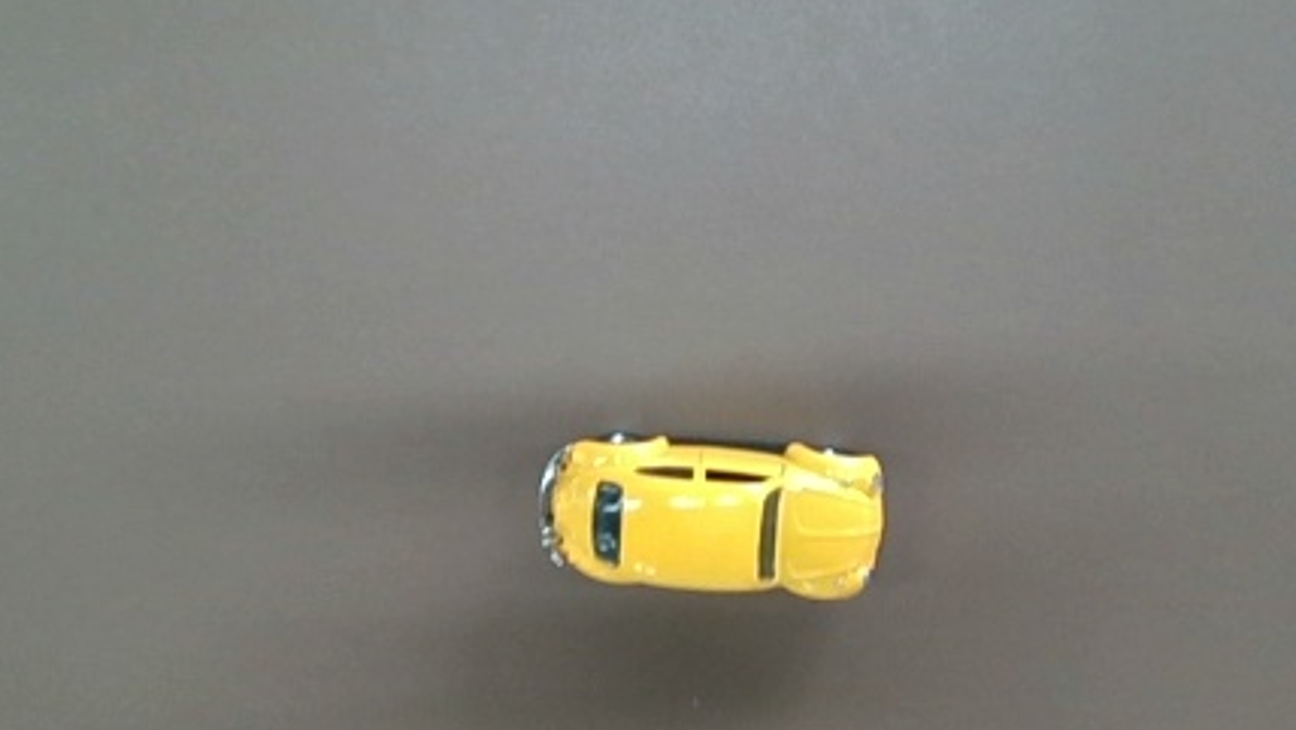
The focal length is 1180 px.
How far does the yellow beetle car seen at 640,510 lie from the point of view of this shot, in centimeters? Return JSON. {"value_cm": 35.5}
For the yellow beetle car seen at 640,510, is its width over 9.6 cm? Return JSON. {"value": false}
how long is the thing, the yellow beetle car seen at 640,510
(Unit: centimeters) Return JSON. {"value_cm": 11.0}
